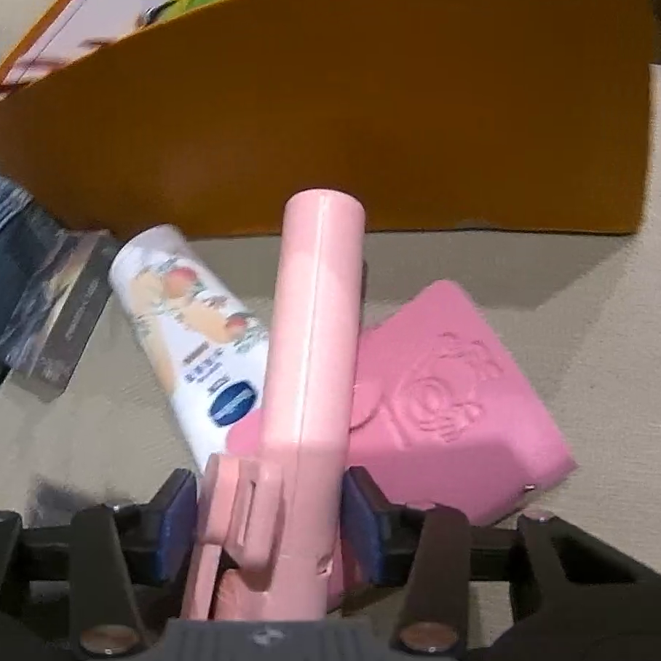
For someone standing opposite the camera and facing it, is the pink flat pouch to their left or right of the dark glossy printed packet near column 62, row 320? Format: JSON
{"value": "left"}
Turn this picture upside down. Is the pink flat pouch then on the left or right of the white cylindrical tube? Format: JSON
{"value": "left"}
To bring the dark glossy printed packet near column 62, row 320 into the middle of the view after focusing on the white cylindrical tube, should I tell the operator to pan left or right? Format: JSON
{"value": "left"}
